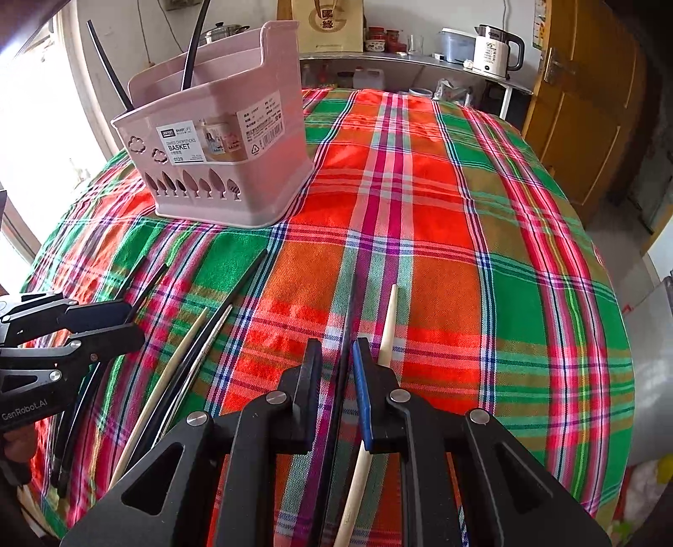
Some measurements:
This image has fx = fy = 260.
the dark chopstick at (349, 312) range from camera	0.138 meters.
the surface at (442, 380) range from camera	0.114 meters.
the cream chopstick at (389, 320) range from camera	0.133 meters.
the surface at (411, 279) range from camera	0.145 meters.
